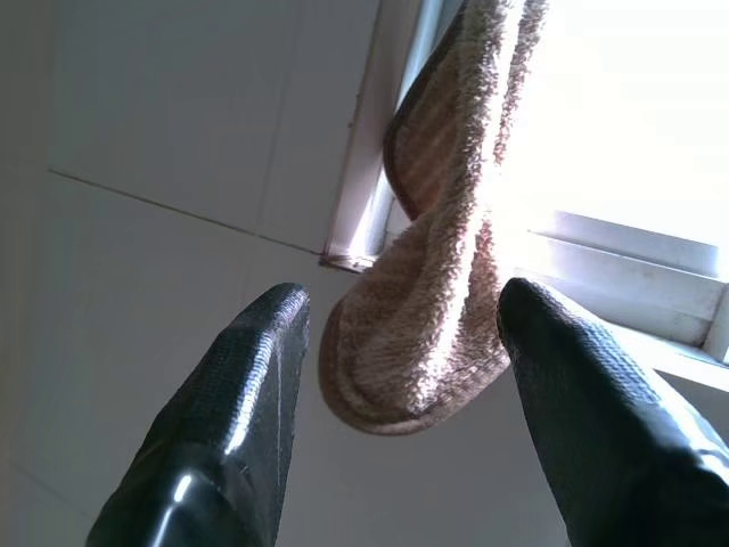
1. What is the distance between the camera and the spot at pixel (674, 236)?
roughly 28.2 cm
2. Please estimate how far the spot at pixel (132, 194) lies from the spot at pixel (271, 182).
roughly 13.8 cm
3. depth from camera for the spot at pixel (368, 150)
roughly 27.2 cm
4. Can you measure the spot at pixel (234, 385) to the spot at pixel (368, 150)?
roughly 22.6 cm
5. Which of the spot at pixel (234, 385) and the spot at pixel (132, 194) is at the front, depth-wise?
the spot at pixel (234, 385)
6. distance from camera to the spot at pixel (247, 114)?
roughly 30.9 cm
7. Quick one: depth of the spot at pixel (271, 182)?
roughly 30.2 cm
